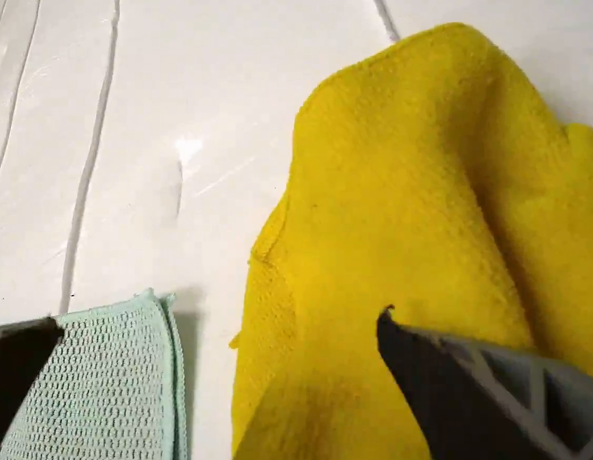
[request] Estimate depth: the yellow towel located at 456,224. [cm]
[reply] Roughly 12.9 cm
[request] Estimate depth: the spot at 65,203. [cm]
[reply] Roughly 38.4 cm
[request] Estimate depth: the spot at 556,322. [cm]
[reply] Roughly 13.4 cm
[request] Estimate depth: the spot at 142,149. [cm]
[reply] Roughly 35.9 cm
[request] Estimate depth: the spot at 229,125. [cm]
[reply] Roughly 30.5 cm
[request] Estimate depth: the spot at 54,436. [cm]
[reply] Roughly 24.1 cm
